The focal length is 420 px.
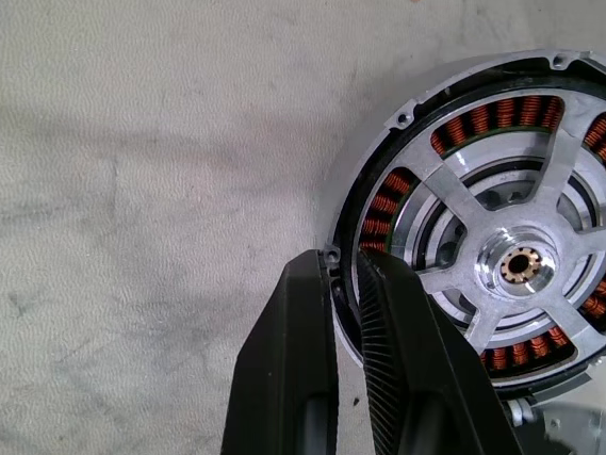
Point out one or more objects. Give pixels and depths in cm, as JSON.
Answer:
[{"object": "spoked rotor", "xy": [520, 264], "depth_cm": 11.2}]

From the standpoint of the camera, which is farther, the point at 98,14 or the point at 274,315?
the point at 98,14

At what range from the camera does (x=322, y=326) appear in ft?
0.23

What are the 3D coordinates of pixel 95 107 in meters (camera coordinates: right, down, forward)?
(-0.053, -0.031, 0.106)

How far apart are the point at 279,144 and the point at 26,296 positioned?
0.08 meters

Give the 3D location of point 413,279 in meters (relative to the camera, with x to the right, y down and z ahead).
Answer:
(0.020, 0.010, 0.078)

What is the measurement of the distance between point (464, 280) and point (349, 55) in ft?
0.24

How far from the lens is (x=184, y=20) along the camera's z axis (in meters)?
0.11

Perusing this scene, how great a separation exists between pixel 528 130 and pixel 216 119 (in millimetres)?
84

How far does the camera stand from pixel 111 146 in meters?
0.11

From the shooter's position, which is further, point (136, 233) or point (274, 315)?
point (136, 233)

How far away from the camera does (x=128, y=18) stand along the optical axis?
0.349 feet

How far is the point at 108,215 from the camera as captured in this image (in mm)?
110

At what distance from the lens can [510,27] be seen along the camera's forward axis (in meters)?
0.14

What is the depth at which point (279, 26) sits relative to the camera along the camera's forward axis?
0.390 feet

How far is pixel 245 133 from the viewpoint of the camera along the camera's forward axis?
11.9 cm

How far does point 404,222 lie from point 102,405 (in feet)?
0.32
